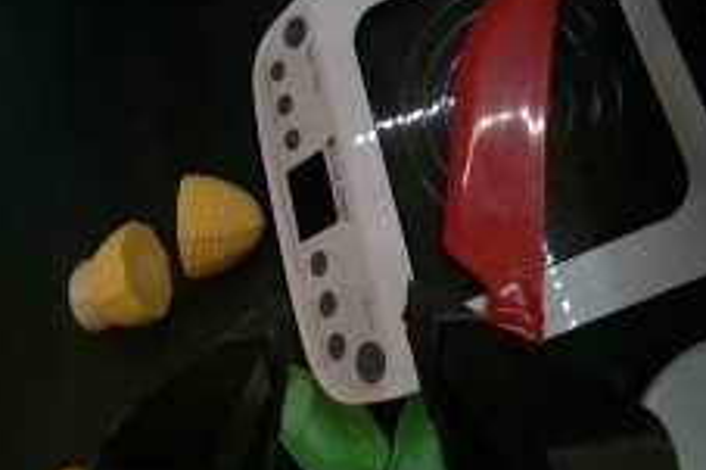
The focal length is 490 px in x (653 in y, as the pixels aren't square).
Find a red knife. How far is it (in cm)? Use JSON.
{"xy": [511, 122], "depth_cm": 19.1}
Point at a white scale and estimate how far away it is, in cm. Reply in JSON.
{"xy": [443, 154], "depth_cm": 20.8}
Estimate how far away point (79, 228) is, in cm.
26.0
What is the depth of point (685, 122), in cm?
18.9
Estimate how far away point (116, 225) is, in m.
0.256
